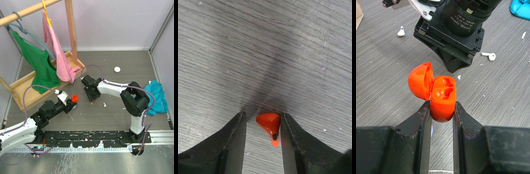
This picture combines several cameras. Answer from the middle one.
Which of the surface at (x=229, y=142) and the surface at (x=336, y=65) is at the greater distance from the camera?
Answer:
The surface at (x=336, y=65).
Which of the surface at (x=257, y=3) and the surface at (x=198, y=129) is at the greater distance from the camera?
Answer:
The surface at (x=198, y=129).
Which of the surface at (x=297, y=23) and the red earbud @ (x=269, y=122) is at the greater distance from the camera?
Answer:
The red earbud @ (x=269, y=122).
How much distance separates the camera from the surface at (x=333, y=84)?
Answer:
5.4 in.
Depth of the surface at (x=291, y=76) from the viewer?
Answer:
5.3 in.
